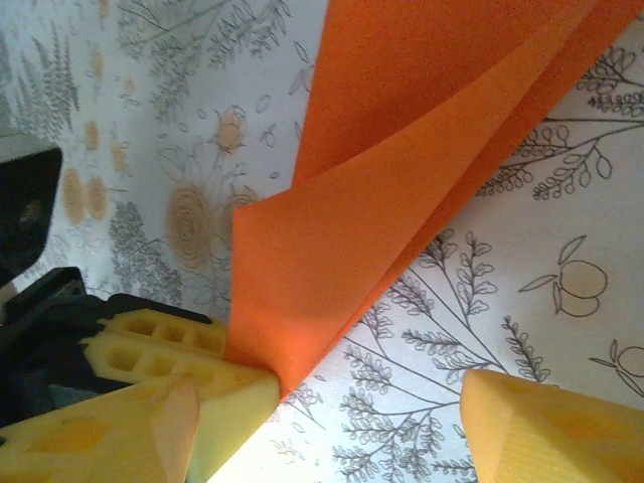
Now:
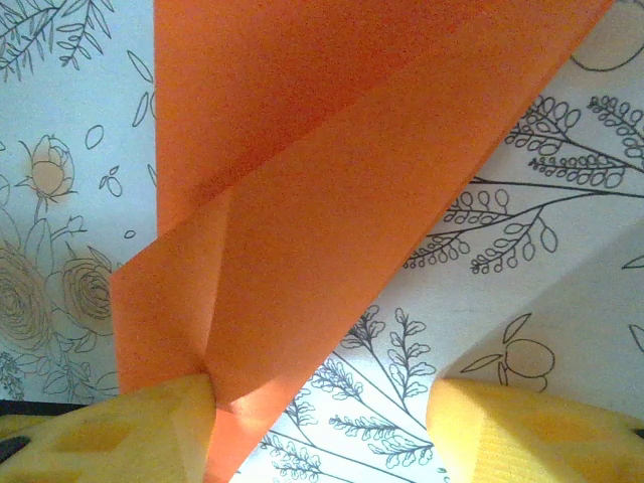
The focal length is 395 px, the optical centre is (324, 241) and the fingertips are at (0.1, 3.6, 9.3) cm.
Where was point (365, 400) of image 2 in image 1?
[434, 316]
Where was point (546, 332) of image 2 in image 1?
[600, 254]
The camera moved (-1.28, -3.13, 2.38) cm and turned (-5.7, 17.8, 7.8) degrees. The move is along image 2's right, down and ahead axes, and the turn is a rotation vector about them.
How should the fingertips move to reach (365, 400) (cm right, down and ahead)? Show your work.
In image 1: (434, 316)
Lens distortion: small
Corrected for the turn = (434, 316) rotated by (5.7, -17.8, -7.8) degrees = (314, 267)
Shift in y = 267 - 400 = -133 px
Pixels from centre = 267 - 241 = 26 px
Depth = (focal length * move down - pixels from centre * move ahead) / shift = (395 * (-3.13) - 26 * 2.38) / (-133) = (-1236.35 - 61.88) / (-133) = -1298.23 / (-133) = 9.8 cm
Right of the camera = (x - centre x) * depth / focal length = (365 - 324) * 9.8 / 395 = 1.0 cm
Down from the camera = (y - centre y) * depth / focal length = (400 - 241) * 9.8 / 395 = 3.9 cm
From the fingertips = (right, down, depth) - fingertips = (1.0, 3.9, 9.8) - (0.1, 3.6, 9.3) = (0.9, 0.3, 0.5) cm
If I closed now, would that point be between the fingertips? yes
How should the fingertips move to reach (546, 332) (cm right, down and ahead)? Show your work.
In image 1: (600, 254)
Lens distortion: small
Corrected for the turn = (600, 254) rotated by (5.7, -17.8, -7.8) degrees = (444, 191)
Shift in y = 191 - 332 = -141 px
Pixels from centre = 191 - 241 = -50 px
Depth = (focal length * move down - pixels from centre * move ahead) / shift = (395 * (-3.13) - (-50) * 2.38) / (-141) = (-1236.35 - (-119)) / (-141) = -1117.35 / (-141) = 7.9 cm
Right of the camera = (x - centre x) * depth / focal length = (546 - 324) * 7.9 / 395 = 4.4 cm
Down from the camera = (y - centre y) * depth / focal length = (332 - 241) * 7.9 / 395 = 1.8 cm
From the fingertips = (right, down, depth) - fingertips = (4.4, 1.8, 7.9) - (0.1, 3.6, 9.3) = (4.3, -1.8, -1.4) cm
If I closed now, would that point be between the fingertips? no
